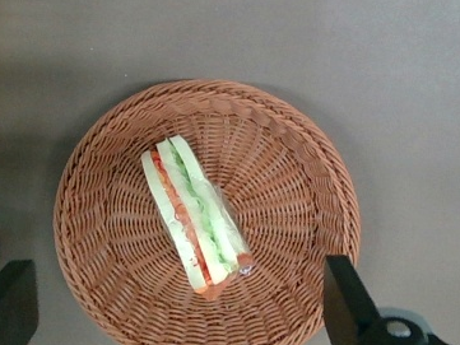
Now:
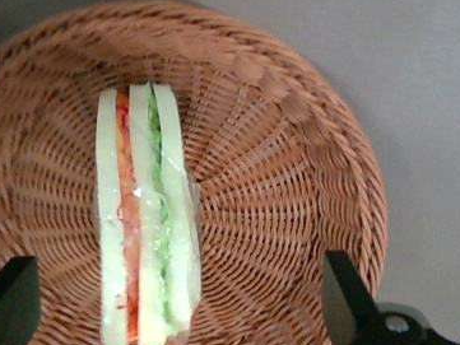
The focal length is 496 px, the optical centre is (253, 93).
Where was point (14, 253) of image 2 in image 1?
[129, 284]
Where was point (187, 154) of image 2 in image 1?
[209, 173]
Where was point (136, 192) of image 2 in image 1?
[182, 202]
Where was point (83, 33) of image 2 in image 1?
[117, 124]
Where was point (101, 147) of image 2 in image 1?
[152, 185]
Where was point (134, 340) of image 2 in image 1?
[210, 282]
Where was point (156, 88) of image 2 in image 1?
[172, 140]
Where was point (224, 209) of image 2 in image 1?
[246, 199]
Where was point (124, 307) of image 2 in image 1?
[197, 264]
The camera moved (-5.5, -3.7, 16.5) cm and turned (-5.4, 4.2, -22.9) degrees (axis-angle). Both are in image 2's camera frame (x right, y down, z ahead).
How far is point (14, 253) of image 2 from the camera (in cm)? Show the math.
In image 1: (129, 284)
Lens distortion: small
Without the rotation = (129, 284) rotated by (5.4, -4.2, 22.9) degrees = (38, 168)
Shift in y = 168 - 253 = -85 px
Pixels from centre = 168 - 93 = 75 px
Depth = (focal length × move down - pixels from centre × move ahead) / shift = (496 × (-3.7) - 75 × 16.5) / (-85) = (-1835.2 - 1237.5) / (-85) = -3072.7 / (-85) = 36.1 cm
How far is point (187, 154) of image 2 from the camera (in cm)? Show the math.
In image 1: (209, 173)
Lens distortion: small
Without the rotation = (209, 173) rotated by (5.4, -4.2, 22.9) degrees = (155, 97)
Shift in y = 97 - 154 = -57 px
Pixels from centre = 97 - 93 = 4 px
Depth = (focal length × move down - pixels from centre × move ahead) / shift = (496 × (-3.7) - 4 × 16.5) / (-57) = (-1835.2 - 66) / (-57) = -1901.2 / (-57) = 33.4 cm
